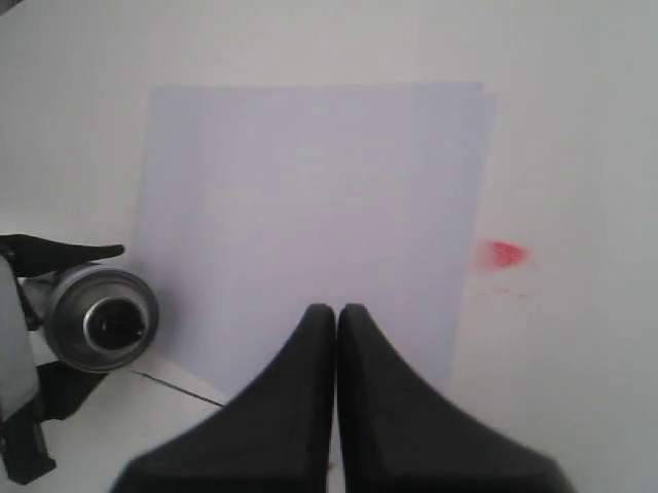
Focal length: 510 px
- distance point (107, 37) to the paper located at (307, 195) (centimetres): 29.2
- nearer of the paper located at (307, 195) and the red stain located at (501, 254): red stain
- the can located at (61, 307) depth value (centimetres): 29.2
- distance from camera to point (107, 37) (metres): 0.467
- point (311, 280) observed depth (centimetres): 30.2
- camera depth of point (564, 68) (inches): 8.7
